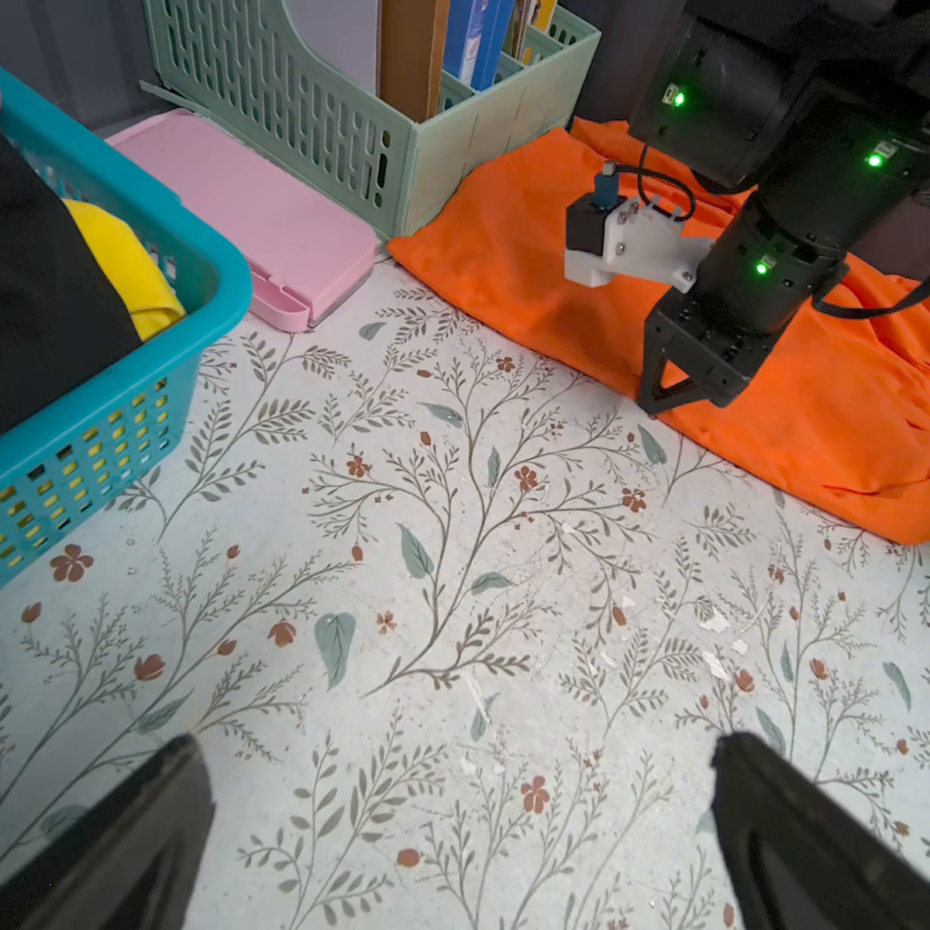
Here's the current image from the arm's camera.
How should the TCP move vertically in its camera image, up or down, to point straight at the yellow cloth at column 128, row 266?
up
Tell me whether the yellow cloth at column 128, row 266 is left or right of the end effector.
left
What is the depth gap between the gripper fingertips and the yellow cloth at column 128, row 266, along the approach direction only, in cm?
~15.0 cm
